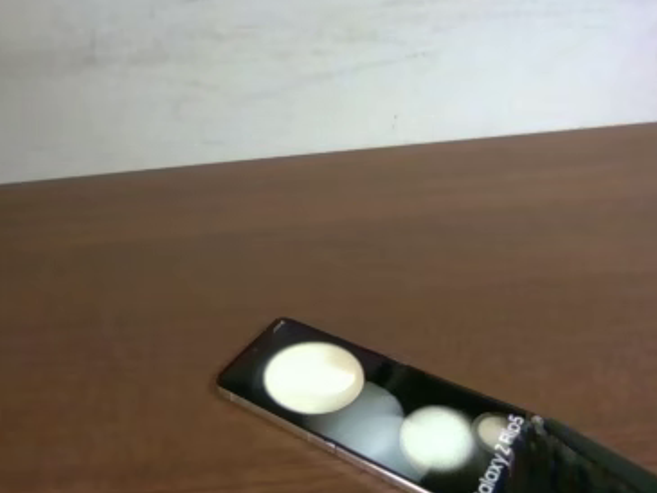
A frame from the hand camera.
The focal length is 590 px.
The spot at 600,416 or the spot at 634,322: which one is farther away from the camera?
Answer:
The spot at 634,322
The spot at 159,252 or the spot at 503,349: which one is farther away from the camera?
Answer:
The spot at 159,252
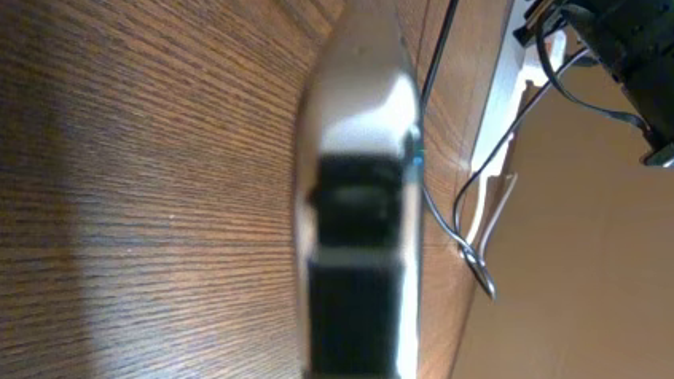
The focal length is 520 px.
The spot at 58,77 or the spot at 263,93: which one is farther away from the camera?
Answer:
The spot at 263,93
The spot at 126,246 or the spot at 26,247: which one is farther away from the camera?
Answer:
The spot at 126,246
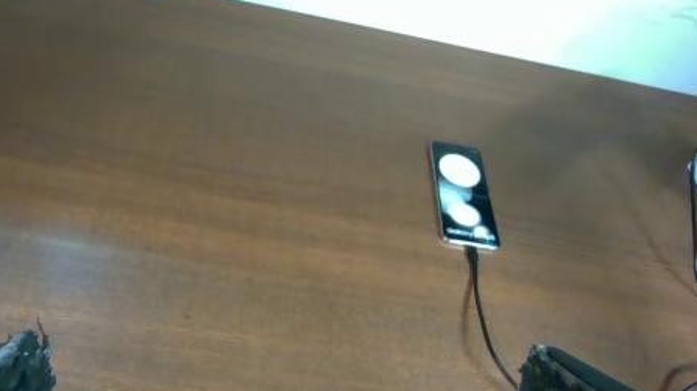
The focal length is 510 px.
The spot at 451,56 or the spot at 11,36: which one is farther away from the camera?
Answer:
The spot at 451,56
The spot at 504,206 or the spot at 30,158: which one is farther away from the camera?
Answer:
The spot at 504,206
